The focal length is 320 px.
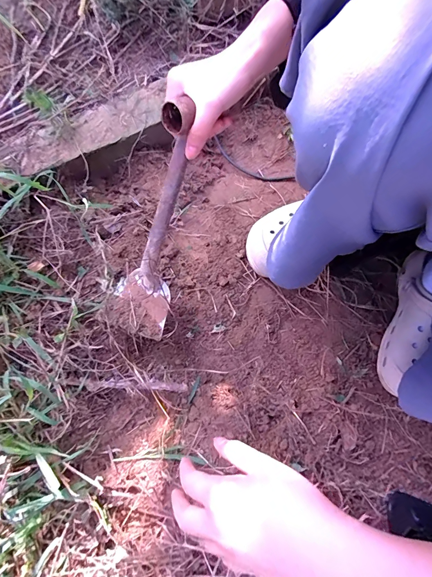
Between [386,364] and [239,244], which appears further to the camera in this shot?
[239,244]

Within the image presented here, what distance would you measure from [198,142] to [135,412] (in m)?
0.372

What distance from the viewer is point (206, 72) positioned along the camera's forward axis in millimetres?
313

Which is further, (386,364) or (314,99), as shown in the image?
(386,364)

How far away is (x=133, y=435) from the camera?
0.468 metres

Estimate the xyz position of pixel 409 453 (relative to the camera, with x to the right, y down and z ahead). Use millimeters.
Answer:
(273, 232, 457)

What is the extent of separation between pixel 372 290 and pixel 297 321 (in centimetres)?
13.2

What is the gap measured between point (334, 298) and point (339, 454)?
22.6 cm

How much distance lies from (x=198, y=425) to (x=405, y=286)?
1.235 ft

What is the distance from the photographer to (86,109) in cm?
55.3

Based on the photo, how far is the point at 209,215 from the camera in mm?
573

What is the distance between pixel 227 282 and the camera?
52.3 centimetres

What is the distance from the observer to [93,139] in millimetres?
534

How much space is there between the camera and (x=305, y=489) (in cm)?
20.6

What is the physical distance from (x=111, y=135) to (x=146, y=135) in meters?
0.056

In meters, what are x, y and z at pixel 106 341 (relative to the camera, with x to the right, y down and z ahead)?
(-0.164, 0.080, 0.488)

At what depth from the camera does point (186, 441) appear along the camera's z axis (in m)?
0.452

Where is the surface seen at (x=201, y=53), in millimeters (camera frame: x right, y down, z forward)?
(-29, -480, 666)

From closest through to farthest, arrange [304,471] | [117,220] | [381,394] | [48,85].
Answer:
1. [304,471]
2. [381,394]
3. [117,220]
4. [48,85]

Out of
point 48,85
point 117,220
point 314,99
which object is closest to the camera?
point 314,99

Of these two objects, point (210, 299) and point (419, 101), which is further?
point (210, 299)

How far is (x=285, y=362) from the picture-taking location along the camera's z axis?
500mm

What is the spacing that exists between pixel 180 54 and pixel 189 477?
29.57 inches
